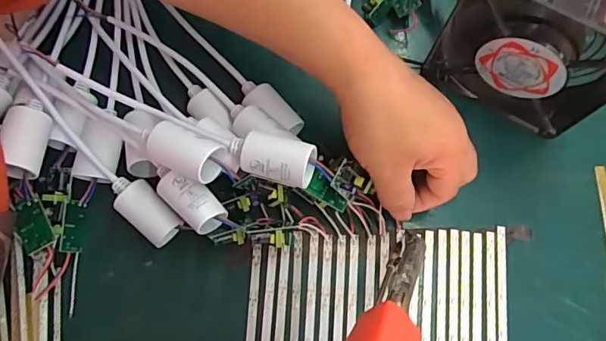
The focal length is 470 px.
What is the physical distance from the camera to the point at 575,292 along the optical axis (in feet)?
1.118

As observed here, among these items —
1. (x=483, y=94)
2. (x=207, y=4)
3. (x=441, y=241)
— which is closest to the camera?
(x=207, y=4)

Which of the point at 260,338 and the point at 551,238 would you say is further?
the point at 551,238

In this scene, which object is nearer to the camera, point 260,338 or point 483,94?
point 260,338

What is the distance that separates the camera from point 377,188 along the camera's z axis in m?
0.312

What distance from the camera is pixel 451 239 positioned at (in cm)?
34.5

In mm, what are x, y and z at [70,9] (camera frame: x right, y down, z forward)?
(-187, -129, 377)

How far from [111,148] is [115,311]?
0.372 feet

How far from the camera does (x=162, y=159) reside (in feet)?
0.984

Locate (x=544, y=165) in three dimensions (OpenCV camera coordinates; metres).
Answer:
(0.192, -0.004, 0.372)

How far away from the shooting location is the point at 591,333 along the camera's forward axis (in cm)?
33.3

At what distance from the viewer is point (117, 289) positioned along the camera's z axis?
1.078 ft

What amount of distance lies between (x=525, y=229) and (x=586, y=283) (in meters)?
0.056

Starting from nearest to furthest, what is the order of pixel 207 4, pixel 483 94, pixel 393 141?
pixel 393 141, pixel 207 4, pixel 483 94

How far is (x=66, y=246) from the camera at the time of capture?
32.3 centimetres

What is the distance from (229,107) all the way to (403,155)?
13.3 centimetres

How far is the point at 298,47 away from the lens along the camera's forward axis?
289 millimetres

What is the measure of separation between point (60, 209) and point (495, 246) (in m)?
0.313

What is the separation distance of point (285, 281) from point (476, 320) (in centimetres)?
13.8

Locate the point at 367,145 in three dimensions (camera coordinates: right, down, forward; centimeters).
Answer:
(4.0, -1.6, 29.0)

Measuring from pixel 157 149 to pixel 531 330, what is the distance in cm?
28.6

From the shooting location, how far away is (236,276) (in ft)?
1.101

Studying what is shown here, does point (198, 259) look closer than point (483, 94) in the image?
Yes
